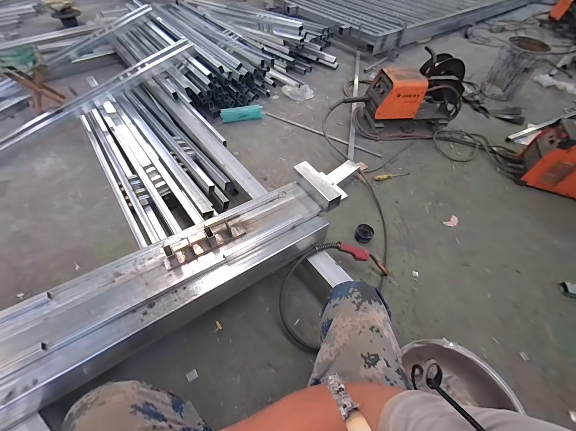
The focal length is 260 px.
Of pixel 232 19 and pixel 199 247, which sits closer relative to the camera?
pixel 199 247

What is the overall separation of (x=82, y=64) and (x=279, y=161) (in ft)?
5.266

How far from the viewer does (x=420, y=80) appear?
135.3 cm

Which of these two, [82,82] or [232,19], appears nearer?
[82,82]

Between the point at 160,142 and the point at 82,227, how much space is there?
52.4 centimetres

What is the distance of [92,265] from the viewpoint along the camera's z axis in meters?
1.014

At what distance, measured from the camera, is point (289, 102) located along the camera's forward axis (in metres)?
1.803

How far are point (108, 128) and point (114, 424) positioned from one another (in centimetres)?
143.8

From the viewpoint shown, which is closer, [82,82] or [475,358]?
[475,358]

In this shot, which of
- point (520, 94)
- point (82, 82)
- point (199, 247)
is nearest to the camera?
point (199, 247)

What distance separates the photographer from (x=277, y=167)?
4.629ft

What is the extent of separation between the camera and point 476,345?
0.903m

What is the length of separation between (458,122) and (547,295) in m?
1.121

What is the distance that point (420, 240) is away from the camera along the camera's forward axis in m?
1.149

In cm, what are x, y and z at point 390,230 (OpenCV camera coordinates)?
(47.1, 6.8, 117.5)

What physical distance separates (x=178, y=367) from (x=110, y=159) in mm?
1046

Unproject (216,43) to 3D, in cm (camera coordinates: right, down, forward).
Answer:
(-48.4, -116.2, 172.5)

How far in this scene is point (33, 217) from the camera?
3.709ft

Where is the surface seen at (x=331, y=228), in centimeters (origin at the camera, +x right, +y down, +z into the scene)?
(20.7, 6.0, 120.8)

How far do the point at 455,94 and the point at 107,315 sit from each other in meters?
1.902

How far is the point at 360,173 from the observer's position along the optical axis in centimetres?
134.6

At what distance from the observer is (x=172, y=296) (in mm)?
693

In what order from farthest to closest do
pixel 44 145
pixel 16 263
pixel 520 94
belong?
pixel 520 94 → pixel 44 145 → pixel 16 263
